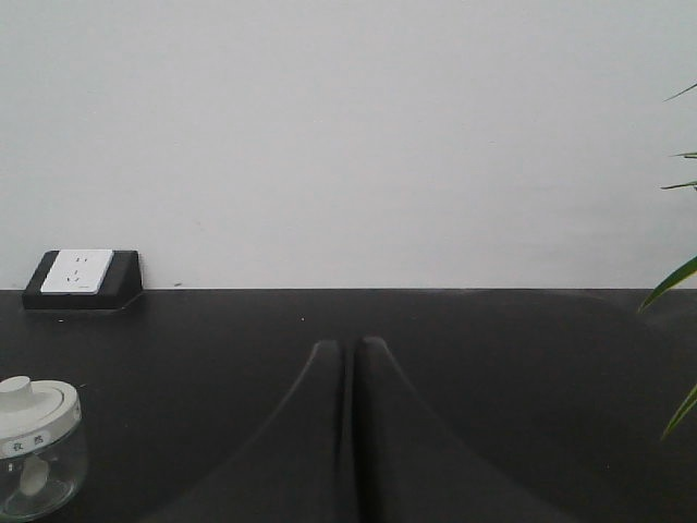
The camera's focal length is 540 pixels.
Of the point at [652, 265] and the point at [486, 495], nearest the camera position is the point at [486, 495].
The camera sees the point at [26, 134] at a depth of 840 millimeters.
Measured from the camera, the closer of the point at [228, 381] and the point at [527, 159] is the point at [228, 381].
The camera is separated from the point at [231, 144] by 836 millimeters.
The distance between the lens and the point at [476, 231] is 872 millimeters.
